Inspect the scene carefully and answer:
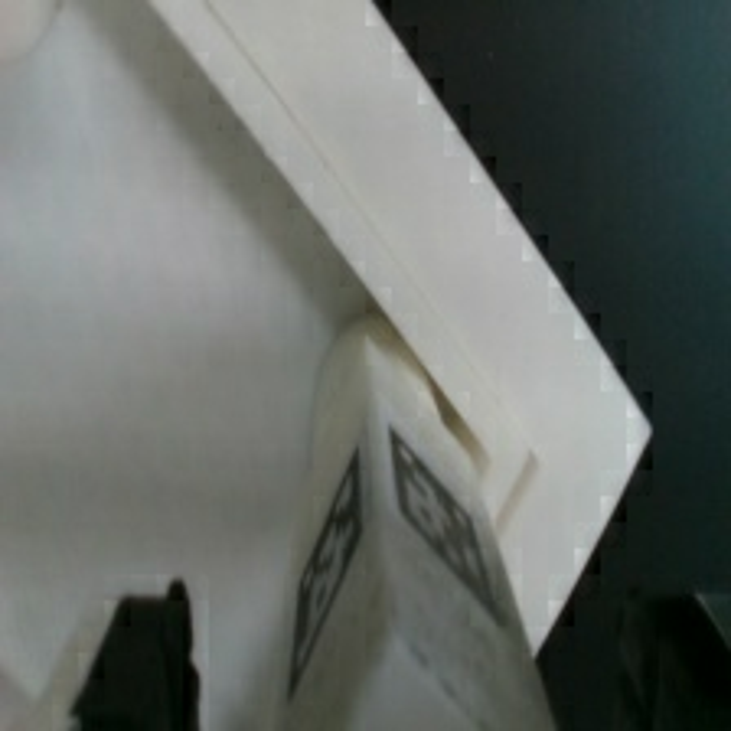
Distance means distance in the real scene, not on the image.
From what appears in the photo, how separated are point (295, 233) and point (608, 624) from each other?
0.398 ft

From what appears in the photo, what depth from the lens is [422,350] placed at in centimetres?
11.9

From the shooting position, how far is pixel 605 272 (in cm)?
14.8

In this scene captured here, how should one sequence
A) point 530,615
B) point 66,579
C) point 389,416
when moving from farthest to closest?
point 66,579 → point 530,615 → point 389,416

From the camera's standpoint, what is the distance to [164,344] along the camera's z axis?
0.141 m

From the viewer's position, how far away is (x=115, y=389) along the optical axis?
0.467 ft

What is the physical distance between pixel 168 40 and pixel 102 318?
0.148ft

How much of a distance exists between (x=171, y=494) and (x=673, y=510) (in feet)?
0.500

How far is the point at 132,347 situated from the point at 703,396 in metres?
0.166

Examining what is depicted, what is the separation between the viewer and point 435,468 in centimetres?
10.0

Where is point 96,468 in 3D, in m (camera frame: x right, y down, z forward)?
(-0.077, 0.017, 0.146)

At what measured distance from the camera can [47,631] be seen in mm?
153

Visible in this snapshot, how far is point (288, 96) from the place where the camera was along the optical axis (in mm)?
108

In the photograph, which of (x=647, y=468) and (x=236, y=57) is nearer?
(x=236, y=57)

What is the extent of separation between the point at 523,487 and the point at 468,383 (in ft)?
0.069

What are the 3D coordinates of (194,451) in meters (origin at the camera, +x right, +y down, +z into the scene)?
(-0.050, 0.015, 0.147)

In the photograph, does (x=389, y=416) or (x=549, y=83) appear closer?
(x=389, y=416)

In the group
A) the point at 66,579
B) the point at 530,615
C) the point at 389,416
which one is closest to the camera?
the point at 389,416

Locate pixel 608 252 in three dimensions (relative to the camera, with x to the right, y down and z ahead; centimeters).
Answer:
(6.7, -1.7, 14.7)

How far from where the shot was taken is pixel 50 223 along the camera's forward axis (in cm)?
13.4

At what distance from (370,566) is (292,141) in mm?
61

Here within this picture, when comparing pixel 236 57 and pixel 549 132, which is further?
pixel 549 132

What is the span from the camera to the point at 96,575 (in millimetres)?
151
